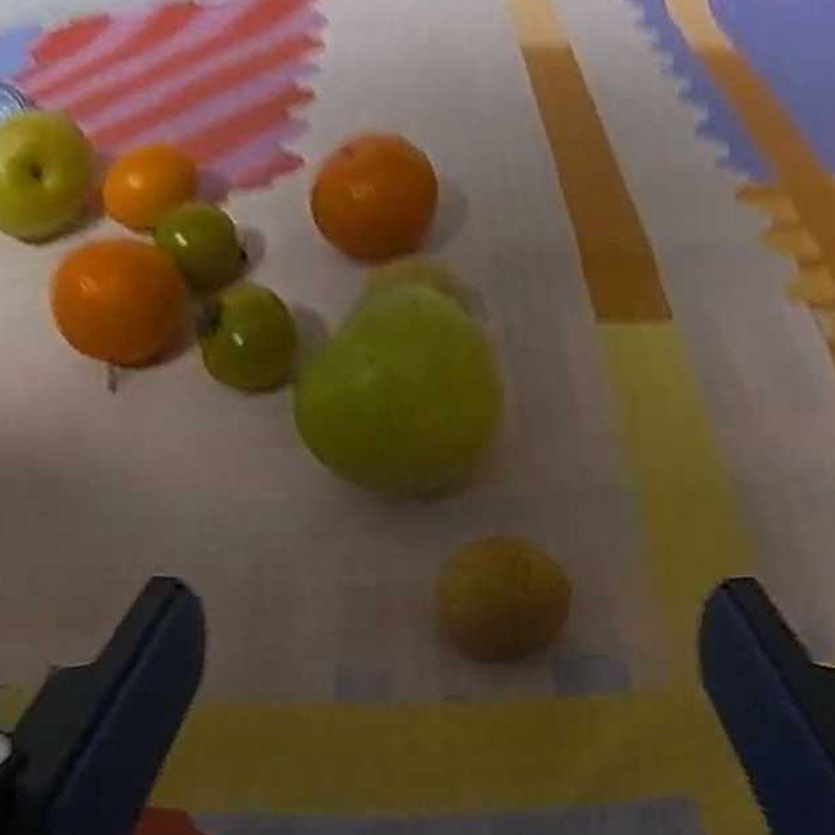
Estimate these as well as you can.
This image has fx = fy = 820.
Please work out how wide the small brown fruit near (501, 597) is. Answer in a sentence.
The width across the small brown fruit near (501, 597) works out to 2.9 cm.

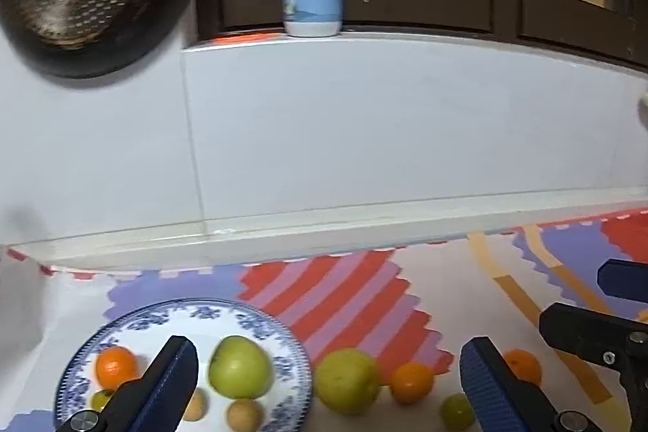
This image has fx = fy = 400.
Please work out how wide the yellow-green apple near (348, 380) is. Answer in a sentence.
The width across the yellow-green apple near (348, 380) works out to 4.8 cm.

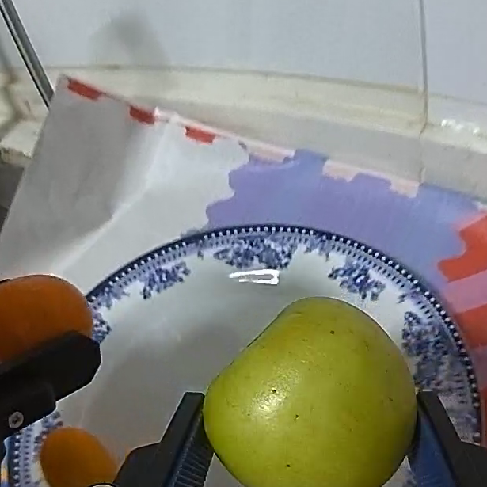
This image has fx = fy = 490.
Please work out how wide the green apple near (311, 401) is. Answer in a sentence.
The width across the green apple near (311, 401) works out to 4.9 cm.

